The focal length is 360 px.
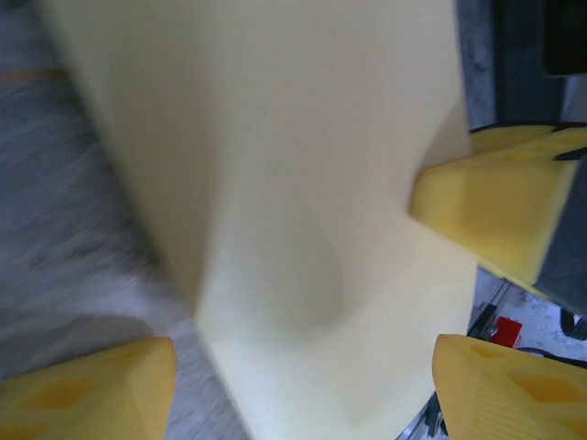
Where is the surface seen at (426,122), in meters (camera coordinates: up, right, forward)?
(0.029, 0.040, 0.108)

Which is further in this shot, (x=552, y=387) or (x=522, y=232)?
(x=522, y=232)

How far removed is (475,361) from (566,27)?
144 mm

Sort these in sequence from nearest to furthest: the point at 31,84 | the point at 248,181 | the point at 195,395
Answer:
the point at 31,84 → the point at 248,181 → the point at 195,395

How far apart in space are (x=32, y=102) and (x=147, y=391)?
0.062m

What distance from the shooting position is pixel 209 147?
83 millimetres

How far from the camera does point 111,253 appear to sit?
0.263ft

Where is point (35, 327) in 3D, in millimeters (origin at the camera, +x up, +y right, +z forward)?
(-21, -52, 72)

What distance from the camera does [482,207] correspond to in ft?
0.324

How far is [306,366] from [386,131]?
0.087 m

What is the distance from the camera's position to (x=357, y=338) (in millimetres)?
139

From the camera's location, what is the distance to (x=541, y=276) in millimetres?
97

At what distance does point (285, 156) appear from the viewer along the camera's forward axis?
92 mm

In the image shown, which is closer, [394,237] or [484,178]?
[484,178]

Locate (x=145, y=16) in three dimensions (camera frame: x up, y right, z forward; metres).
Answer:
(0.039, -0.029, 0.069)

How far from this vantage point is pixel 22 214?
2.59 inches

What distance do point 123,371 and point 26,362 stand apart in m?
0.020

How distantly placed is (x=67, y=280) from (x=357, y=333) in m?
0.100

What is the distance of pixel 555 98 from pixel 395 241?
0.215m

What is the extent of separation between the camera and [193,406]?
11.0 centimetres

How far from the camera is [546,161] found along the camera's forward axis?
0.093 m

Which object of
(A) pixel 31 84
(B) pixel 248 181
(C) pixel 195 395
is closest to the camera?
(A) pixel 31 84
